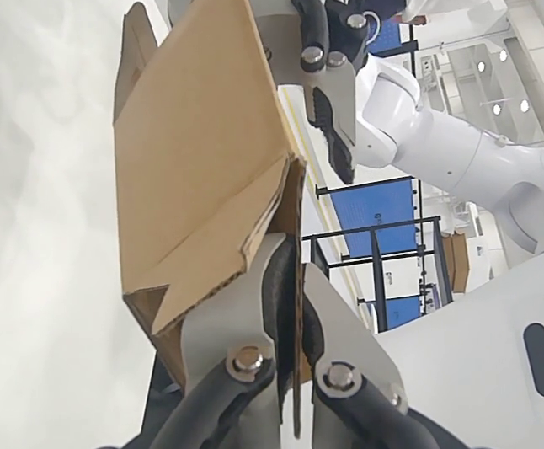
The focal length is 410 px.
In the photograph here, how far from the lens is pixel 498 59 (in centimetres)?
552.5

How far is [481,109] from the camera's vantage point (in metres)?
5.515

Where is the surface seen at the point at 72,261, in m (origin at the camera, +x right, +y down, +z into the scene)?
(-0.178, 0.033, 0.366)

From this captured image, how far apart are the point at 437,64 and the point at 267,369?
6.654m

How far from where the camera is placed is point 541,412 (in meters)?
0.321

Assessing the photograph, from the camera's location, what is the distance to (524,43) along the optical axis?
16.884ft

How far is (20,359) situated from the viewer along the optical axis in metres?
0.296

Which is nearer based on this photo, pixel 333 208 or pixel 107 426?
pixel 107 426

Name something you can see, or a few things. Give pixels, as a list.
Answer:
- carton (187, 154)

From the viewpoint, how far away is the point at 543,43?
5022 millimetres

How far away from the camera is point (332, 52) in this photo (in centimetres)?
16.5

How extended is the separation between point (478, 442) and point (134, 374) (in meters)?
0.355

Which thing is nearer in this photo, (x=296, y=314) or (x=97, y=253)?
(x=296, y=314)

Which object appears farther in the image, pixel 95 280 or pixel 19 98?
pixel 95 280

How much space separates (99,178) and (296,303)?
0.368 meters

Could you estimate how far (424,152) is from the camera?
513 mm

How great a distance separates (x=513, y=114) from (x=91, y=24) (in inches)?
236.57

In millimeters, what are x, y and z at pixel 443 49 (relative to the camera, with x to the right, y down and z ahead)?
(2479, -2536, 5909)
